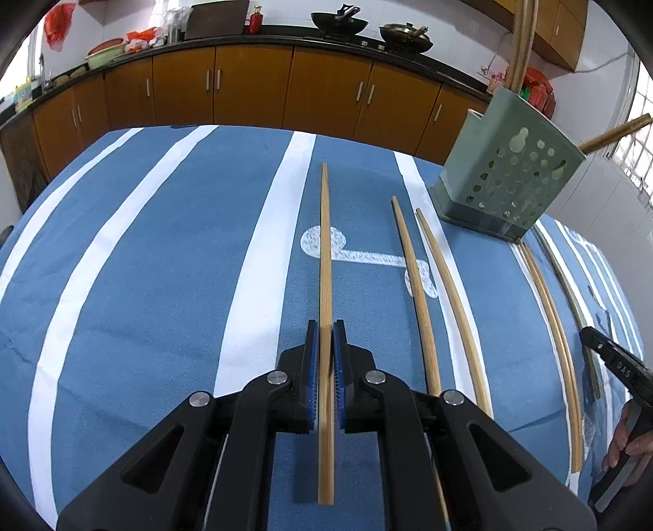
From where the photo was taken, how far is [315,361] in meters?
0.085

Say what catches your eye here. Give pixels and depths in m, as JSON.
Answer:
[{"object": "bamboo chopstick", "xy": [325, 244], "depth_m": 0.168}, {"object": "green perforated utensil holder", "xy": [509, 172], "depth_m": 0.173}]

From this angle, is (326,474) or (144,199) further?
(144,199)

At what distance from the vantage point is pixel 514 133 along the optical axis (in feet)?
0.465

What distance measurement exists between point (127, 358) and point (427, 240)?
227mm

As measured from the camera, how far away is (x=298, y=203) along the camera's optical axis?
0.197 meters

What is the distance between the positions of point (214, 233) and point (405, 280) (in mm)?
135

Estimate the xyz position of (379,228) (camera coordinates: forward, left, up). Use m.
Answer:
(0.198, -0.043, 0.030)

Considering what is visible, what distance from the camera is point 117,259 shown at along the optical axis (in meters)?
0.129

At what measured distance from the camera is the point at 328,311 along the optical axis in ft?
0.448

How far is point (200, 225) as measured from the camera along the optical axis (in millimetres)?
163

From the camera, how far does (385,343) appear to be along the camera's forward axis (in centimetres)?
13.4

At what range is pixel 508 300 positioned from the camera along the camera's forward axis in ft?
0.580

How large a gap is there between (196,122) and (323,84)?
0.701m

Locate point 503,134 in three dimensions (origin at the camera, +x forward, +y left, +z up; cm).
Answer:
(14.6, -14.5, 10.6)

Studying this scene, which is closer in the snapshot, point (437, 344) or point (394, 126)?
point (437, 344)

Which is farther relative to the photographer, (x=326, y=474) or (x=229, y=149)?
(x=229, y=149)

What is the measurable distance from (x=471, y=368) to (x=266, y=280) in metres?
0.139
